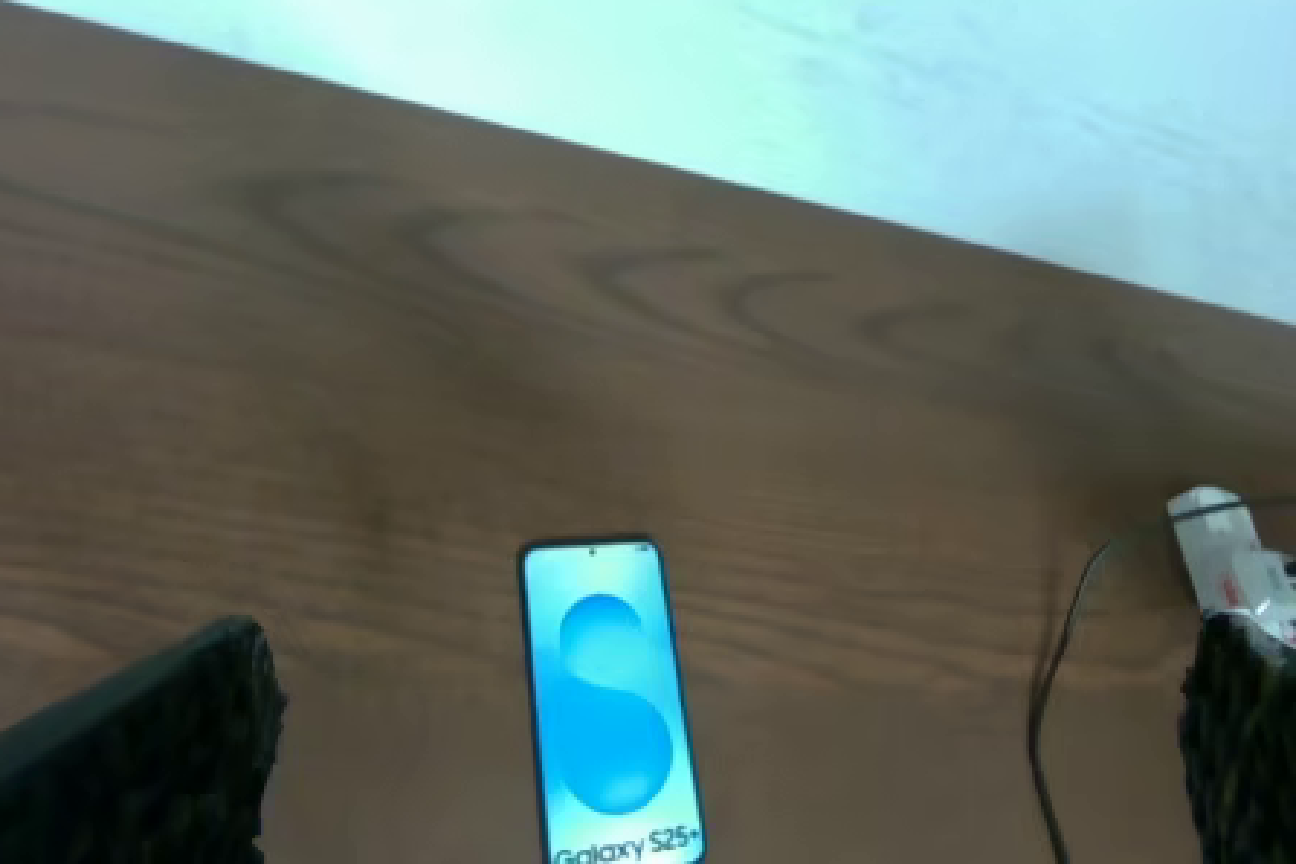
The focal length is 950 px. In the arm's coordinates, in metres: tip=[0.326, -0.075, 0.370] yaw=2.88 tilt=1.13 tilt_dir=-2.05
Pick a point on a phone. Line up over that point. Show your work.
Phone: pixel (619, 790)
Where the gripper would land: below the image
Error right in the image ≈ 0.108 m
Error up in the image ≈ 0.057 m
Image right, in the arm's axes = (cos(yaw), sin(yaw)) = (cos(2.88), sin(2.88)) = (-0.966, 0.259)
Image up, in the arm's axes = (-sin(yaw), cos(yaw)) = (-0.259, -0.966)
Move = error right · image right + error up · image up = 0.108 · (-0.966, 0.259) + 0.057 · (-0.259, -0.966) = (-0.119, -0.027) m
New position = tip + move = (0.326, -0.075) + (-0.119, -0.027) = (0.207, -0.102) m
Length of the move = √((-0.119)² + (-0.027)²) = 0.122 m
Lined up before the move (within 0.02 m)? 0.122 ≥ 0.02, so no
